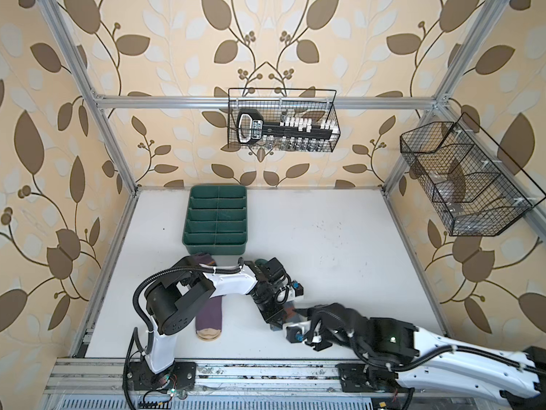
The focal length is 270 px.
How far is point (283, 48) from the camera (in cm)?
81.5
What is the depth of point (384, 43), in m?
0.80
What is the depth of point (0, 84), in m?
0.61
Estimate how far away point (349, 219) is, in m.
1.11
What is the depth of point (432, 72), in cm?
86.2
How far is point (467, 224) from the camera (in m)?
0.66
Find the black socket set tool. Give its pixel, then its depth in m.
(251, 128), 0.852 m
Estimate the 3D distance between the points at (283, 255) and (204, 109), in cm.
62.7
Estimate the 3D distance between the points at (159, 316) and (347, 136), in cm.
94.0
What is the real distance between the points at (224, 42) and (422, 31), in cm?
58.4
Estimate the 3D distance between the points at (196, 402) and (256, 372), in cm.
17.8
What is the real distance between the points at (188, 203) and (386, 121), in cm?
82.1
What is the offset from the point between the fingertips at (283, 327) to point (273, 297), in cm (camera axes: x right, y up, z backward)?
-3.7, 10.7, 4.5
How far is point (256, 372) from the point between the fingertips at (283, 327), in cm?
15.0
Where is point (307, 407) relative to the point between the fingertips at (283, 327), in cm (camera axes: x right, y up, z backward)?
4.6, -16.1, 12.0
